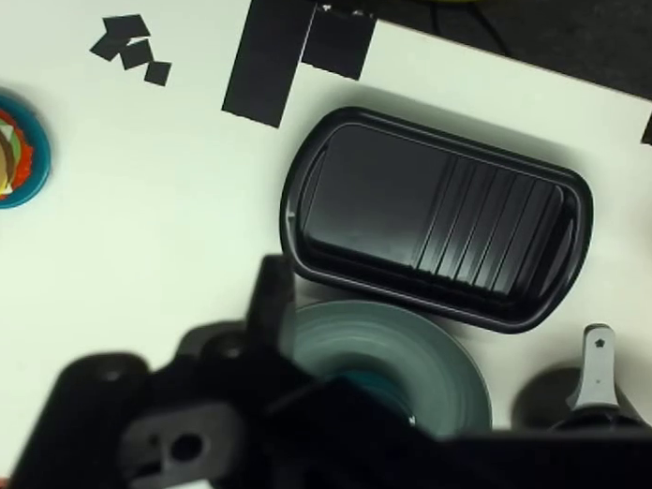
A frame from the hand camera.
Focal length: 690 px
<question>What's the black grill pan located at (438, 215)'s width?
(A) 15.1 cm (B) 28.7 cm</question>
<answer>(A) 15.1 cm</answer>
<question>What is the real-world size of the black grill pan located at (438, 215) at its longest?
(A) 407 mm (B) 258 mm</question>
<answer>(B) 258 mm</answer>
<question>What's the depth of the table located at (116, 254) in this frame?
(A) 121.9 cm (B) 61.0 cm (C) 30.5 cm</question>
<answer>(B) 61.0 cm</answer>
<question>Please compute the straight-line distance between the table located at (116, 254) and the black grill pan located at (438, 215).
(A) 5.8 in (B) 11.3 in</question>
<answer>(B) 11.3 in</answer>
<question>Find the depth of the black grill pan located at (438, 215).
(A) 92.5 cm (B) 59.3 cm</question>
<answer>(B) 59.3 cm</answer>
